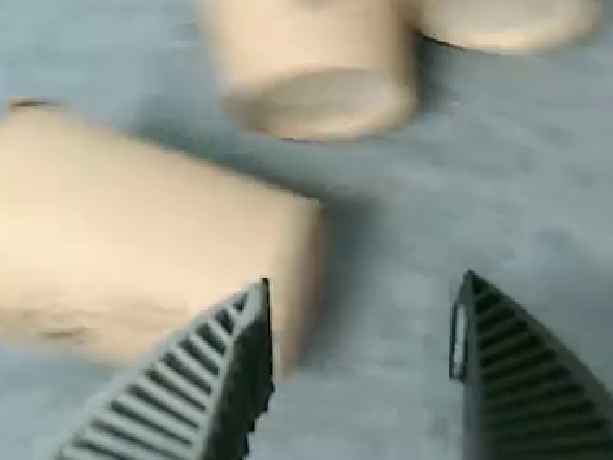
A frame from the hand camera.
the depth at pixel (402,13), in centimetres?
21.3 cm
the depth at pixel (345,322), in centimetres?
21.4 cm
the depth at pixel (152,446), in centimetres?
9.0 cm
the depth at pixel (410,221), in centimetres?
21.8 cm
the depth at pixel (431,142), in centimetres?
22.3 cm
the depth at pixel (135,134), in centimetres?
23.0 cm
